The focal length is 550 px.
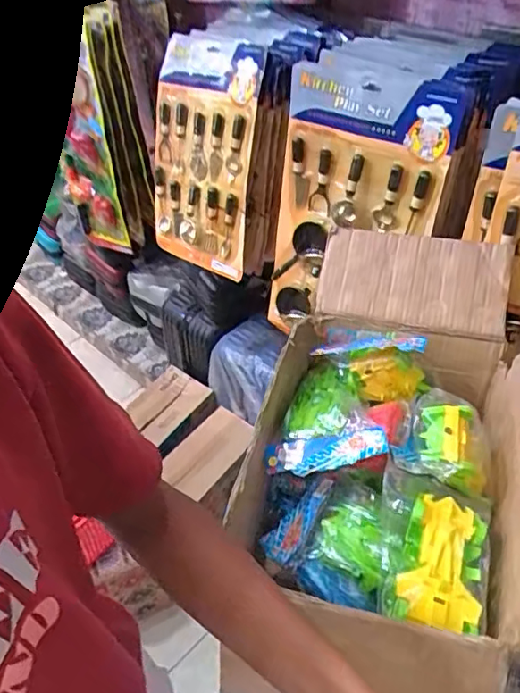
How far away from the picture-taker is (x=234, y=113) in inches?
39.57

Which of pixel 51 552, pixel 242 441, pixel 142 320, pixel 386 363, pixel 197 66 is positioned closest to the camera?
pixel 51 552

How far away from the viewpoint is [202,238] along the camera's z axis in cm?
114.3

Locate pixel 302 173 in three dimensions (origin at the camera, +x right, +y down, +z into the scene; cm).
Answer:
(7.4, -30.0, 96.1)

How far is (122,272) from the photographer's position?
184.7cm

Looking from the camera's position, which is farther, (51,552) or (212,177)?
(212,177)

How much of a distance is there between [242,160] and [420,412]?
22.73 inches

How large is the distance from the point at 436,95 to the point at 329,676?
2.513 ft

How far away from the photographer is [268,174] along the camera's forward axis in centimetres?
101.9

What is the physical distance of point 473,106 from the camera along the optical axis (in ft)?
2.660

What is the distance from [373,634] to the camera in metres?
0.514

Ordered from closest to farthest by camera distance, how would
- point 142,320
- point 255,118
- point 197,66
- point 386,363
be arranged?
point 386,363 → point 255,118 → point 197,66 → point 142,320

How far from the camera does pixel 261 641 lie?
38.9cm

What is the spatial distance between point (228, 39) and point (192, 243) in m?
0.386

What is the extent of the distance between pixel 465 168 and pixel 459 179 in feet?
0.062

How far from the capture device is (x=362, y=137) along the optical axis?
87.9cm

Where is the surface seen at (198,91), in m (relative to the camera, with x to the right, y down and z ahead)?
(-0.117, -0.486, 1.057)

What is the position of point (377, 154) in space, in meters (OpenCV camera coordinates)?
(0.185, -0.303, 0.871)

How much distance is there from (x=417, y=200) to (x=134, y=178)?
2.961 ft

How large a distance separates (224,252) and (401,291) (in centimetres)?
43.0

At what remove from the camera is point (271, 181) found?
1.041m

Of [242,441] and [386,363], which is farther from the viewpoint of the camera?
[242,441]

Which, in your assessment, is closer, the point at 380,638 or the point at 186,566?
the point at 186,566
